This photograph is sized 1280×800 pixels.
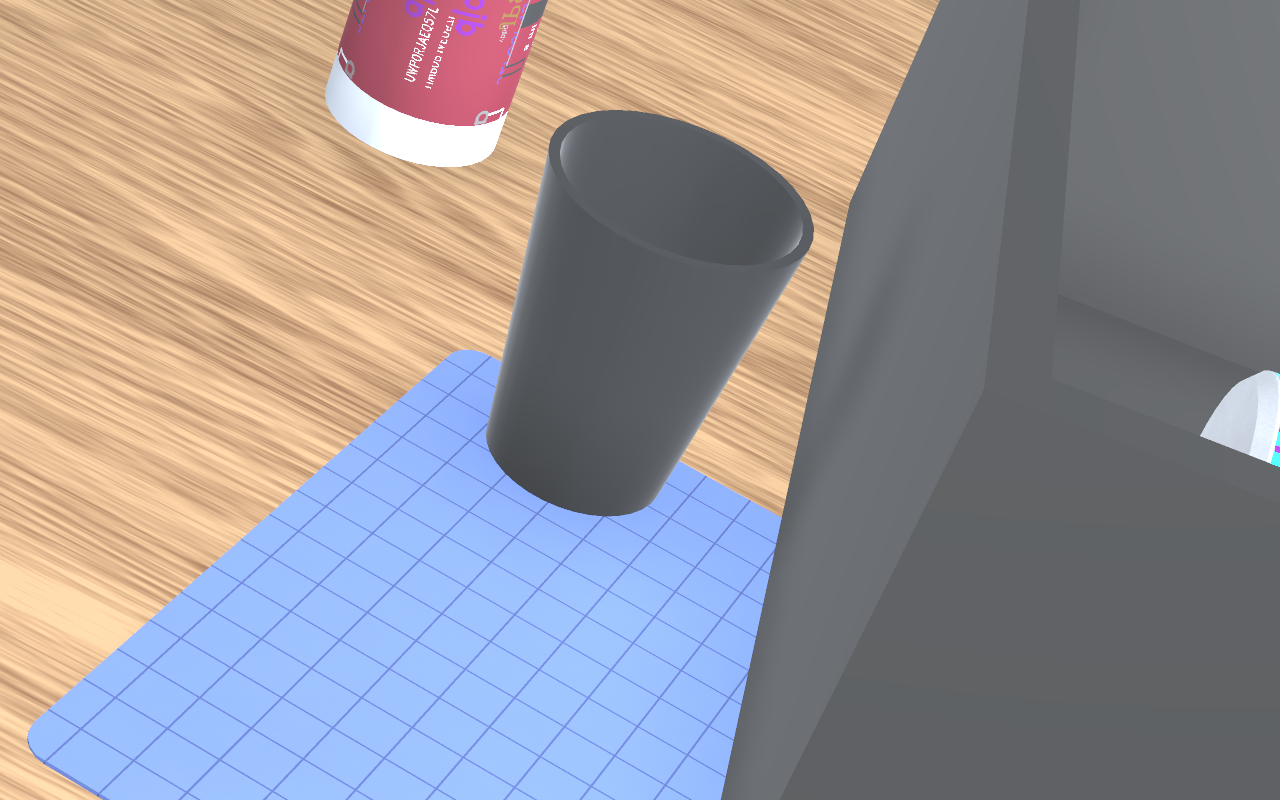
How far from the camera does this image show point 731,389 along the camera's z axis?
2.664ft

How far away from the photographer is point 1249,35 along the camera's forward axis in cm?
86.0

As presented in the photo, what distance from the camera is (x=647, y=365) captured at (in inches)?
27.71

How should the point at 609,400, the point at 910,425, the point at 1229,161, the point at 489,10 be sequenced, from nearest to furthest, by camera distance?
the point at 910,425 < the point at 609,400 < the point at 489,10 < the point at 1229,161

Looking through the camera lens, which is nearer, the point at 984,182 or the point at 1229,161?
the point at 984,182

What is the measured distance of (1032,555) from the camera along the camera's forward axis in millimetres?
531

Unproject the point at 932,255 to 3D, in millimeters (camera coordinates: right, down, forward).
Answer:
(68, -34, 661)

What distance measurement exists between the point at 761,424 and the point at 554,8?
227 millimetres

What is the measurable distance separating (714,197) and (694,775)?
161 millimetres

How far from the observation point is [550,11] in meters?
0.966

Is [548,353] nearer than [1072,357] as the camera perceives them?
Yes

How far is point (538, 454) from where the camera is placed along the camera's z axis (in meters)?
0.730

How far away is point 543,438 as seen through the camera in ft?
2.383

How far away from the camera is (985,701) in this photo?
1.806ft

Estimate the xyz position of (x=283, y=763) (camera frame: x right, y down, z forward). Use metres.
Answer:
(-0.079, 0.081, 0.626)

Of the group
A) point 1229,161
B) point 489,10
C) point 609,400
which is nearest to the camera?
point 609,400

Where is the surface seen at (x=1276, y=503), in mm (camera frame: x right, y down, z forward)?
(116, 19, 517)

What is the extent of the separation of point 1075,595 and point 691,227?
9.43 inches

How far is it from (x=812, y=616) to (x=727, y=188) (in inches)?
6.07

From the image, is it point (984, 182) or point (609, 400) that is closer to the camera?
point (984, 182)

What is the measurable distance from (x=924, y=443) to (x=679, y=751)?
144 mm

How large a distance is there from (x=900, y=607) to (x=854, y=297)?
26.5cm

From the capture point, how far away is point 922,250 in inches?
26.93
